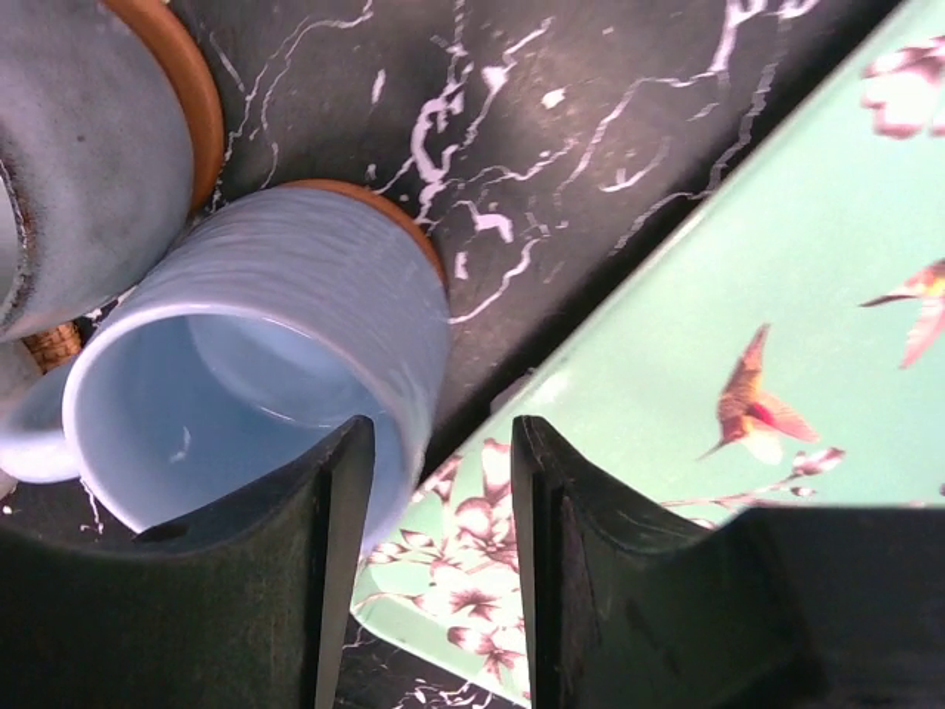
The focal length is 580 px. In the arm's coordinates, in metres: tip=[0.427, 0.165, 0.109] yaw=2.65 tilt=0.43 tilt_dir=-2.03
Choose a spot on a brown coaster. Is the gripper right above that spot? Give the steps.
Brown coaster: pixel (152, 30)
Where the gripper would land: (447, 346)
Offset right in the image ~ -0.091 m
Offset up in the image ~ 0.092 m
Image right, in the arm's axes = (cos(yaw), sin(yaw)) = (cos(2.65), sin(2.65)) = (-0.882, 0.472)
Image up, in the arm's axes = (-sin(yaw), cos(yaw)) = (-0.472, -0.882)
Move = offset right * image right + offset up * image up = -0.091 * (-0.882, 0.472) + 0.092 * (-0.472, -0.882) = (0.037, -0.124) m
Target = tip + move = (0.427, 0.165) + (0.037, -0.124) = (0.464, 0.041) m
Length of the move = sqrt(0.037**2 + (-0.124)**2) = 0.129 m
Lined up (within 0.02 m)? 0.129 >= 0.02, so no
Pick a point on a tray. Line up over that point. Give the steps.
Tray: pixel (829, 220)
Where the gripper would land: (447, 346)
Offset right in the image ~ 0.141 m
Offset up in the image ~ 0.036 m
Image right, in the arm's axes = (cos(yaw), sin(yaw)) = (cos(2.65), sin(2.65)) = (-0.882, 0.472)
Image up, in the arm's axes = (-sin(yaw), cos(yaw)) = (-0.472, -0.882)
Move = offset right * image right + offset up * image up = 0.141 * (-0.882, 0.472) + 0.036 * (-0.472, -0.882) = (-0.141, 0.035) m
Target = tip + move = (0.427, 0.165) + (-0.141, 0.035) = (0.286, 0.200) m
Length of the move = sqrt((-0.141)**2 + 0.035**2) = 0.145 m
Lined up before moving (within 0.02 m)? 0.145 >= 0.02, so no
